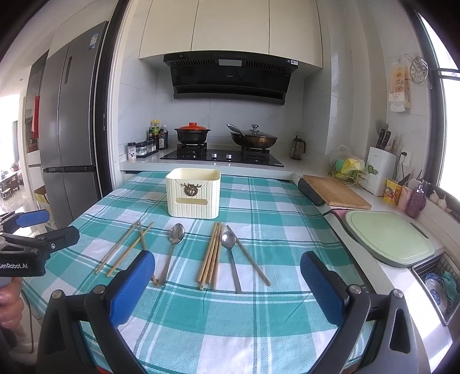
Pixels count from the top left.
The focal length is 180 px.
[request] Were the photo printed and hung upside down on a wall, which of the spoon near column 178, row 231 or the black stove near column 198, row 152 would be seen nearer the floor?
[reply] the black stove
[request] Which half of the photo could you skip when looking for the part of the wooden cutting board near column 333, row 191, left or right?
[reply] left
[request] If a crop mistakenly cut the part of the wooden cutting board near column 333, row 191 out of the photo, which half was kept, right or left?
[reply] left
